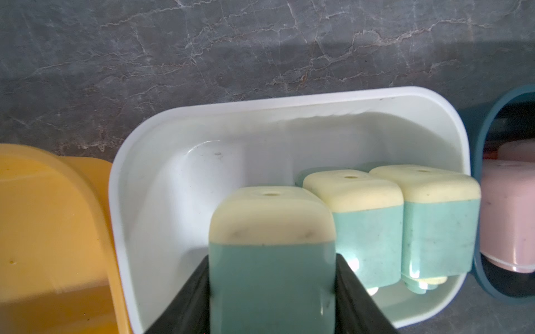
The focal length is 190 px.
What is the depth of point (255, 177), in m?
0.181
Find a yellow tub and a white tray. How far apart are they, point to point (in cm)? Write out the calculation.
Yellow tub: at (60, 281), depth ~ 16.5 cm
White tray: at (199, 151), depth ~ 17.3 cm
Offset across the image ~ 16.2 cm
Depth offset = 17.3 - 16.5 = 0.8 cm
Total distance = sqrt(offset across the image**2 + depth offset**2) = sqrt(16.2**2 + 0.8**2) = 16.2 cm
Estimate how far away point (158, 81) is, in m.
0.167
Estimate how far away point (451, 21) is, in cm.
20.1
